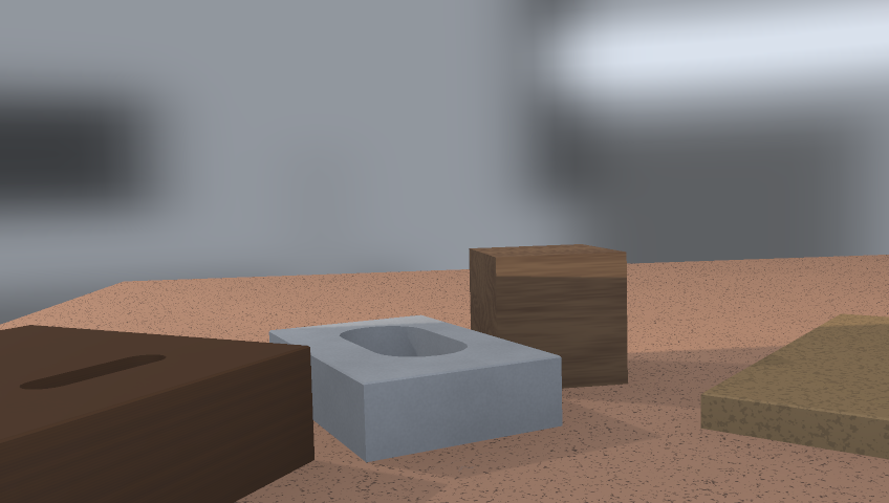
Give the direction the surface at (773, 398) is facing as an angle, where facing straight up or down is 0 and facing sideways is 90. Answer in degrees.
2 deg.
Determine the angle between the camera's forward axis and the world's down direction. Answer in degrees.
86 deg.
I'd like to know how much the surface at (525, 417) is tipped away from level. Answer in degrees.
90 deg.
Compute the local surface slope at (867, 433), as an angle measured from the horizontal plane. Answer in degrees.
90 deg.
